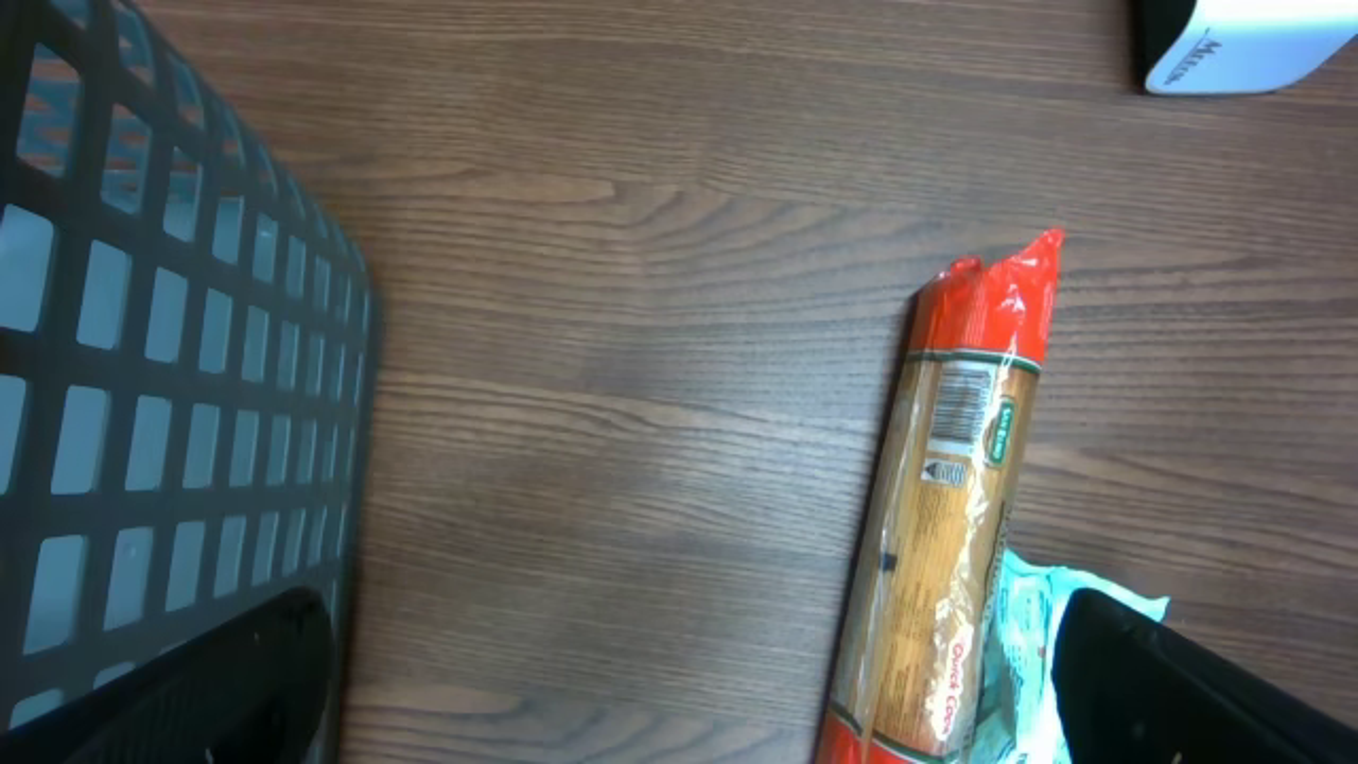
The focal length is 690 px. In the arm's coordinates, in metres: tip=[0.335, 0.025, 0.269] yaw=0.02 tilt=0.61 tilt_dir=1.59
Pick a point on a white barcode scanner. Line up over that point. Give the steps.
White barcode scanner: at (1223, 45)
Where the gripper would land: (679, 527)
Gap right in the image ≈ 0.281 m
Gap up in the image ≈ 0.247 m
Image right, in the arm's axes = (cos(yaw), sin(yaw)) = (cos(0.02), sin(0.02)) = (1.000, 0.020)
Image up, in the arm's axes = (-sin(yaw), cos(yaw)) = (-0.020, 1.000)
Move = gap right × image right + gap up × image up = 0.281 × (1.000, 0.020) + 0.247 × (-0.020, 1.000) = (0.276, 0.253) m
Target = tip + move = (0.335, 0.025) + (0.276, 0.253) = (0.611, 0.278) m
Length of the move = √(0.276² + 0.253²) = 0.374 m
Lined up already (within 0.02 m)? 0.374 ≥ 0.02, so no
